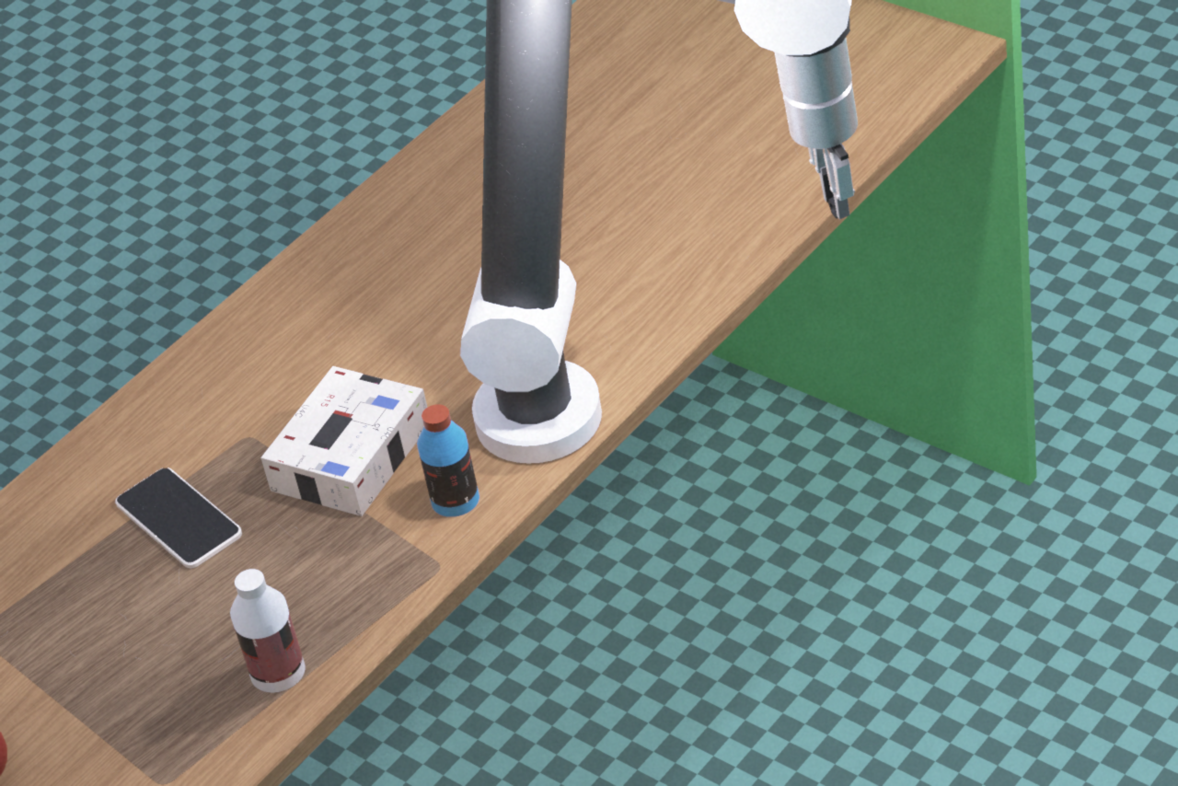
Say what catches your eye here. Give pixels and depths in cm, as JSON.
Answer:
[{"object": "box", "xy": [345, 441], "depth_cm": 310.6}, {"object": "phone", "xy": [179, 517], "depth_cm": 311.8}]

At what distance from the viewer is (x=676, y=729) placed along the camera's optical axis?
3.857 m

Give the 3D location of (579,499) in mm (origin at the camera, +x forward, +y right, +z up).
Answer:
(4214, -15, -160)

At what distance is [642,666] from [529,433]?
924 mm

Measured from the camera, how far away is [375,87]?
16.604 feet

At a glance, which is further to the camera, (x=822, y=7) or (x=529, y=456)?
(x=529, y=456)

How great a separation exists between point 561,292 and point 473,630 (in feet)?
3.614

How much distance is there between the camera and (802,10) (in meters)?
2.639

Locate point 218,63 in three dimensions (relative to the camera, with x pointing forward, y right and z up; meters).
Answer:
(5.183, -0.686, 0.609)

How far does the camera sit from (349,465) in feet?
10.095

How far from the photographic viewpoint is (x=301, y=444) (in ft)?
10.212

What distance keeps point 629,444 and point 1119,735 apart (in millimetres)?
927

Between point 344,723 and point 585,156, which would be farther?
point 344,723

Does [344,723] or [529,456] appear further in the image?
[344,723]

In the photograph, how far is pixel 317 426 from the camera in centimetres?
313.0

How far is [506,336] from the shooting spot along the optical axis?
300.3 cm

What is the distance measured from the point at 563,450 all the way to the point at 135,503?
1.594 feet

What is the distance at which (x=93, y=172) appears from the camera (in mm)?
4986
